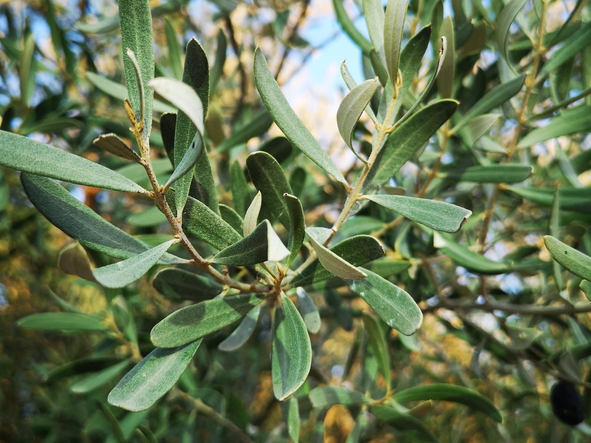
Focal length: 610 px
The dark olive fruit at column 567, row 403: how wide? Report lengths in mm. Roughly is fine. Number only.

14

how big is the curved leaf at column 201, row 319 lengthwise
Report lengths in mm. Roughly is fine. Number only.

36

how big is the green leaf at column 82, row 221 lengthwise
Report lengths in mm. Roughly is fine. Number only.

50

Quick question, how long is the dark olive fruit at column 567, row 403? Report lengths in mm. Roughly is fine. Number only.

20

